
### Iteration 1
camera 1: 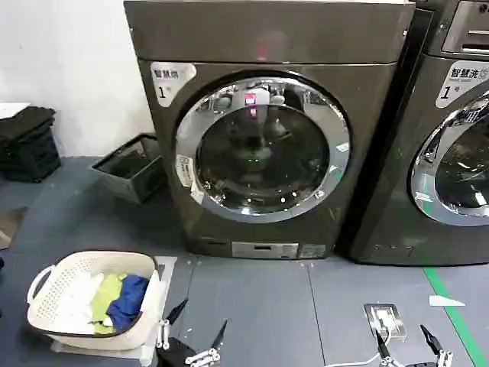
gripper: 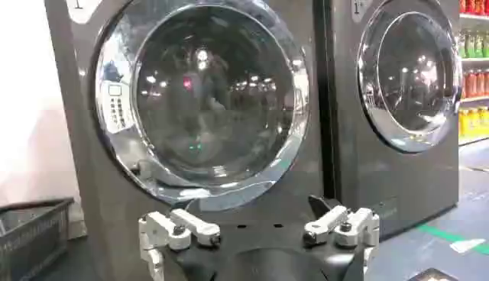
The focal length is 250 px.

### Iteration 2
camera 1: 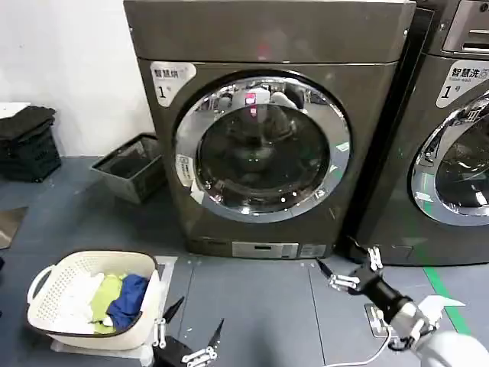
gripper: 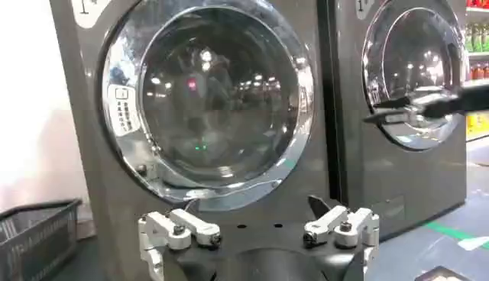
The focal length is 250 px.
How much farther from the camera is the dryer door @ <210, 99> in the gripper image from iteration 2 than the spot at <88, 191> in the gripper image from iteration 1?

10.2 cm.

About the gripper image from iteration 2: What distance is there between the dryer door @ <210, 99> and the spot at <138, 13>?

25.4 cm.

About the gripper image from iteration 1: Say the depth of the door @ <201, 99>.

66.9 cm.

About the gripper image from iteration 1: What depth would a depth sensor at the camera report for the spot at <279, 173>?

67.7 cm.

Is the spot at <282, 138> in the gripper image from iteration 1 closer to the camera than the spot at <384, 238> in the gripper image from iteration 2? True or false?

True.

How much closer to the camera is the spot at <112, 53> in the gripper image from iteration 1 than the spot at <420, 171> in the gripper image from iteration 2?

40.8 cm.

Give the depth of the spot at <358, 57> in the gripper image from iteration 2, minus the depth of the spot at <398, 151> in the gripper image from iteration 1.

-12.1 cm.

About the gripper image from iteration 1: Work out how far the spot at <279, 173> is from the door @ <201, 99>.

28.4 cm.

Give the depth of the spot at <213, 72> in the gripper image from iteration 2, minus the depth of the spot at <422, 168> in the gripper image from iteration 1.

-31.5 cm.

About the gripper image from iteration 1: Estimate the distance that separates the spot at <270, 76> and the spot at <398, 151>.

57.8 cm.

